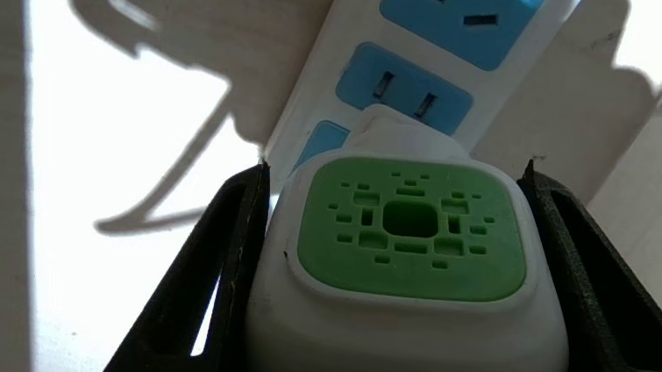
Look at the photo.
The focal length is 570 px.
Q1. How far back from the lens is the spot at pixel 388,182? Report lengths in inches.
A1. 3.7 inches

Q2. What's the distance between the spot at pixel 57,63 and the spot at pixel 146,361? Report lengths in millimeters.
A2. 150 millimeters

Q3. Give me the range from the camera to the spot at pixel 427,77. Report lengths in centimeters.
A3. 18.0 centimeters

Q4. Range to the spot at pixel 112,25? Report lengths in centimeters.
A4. 18.3 centimeters

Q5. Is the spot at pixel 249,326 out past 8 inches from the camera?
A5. nope

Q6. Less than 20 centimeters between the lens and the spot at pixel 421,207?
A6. yep

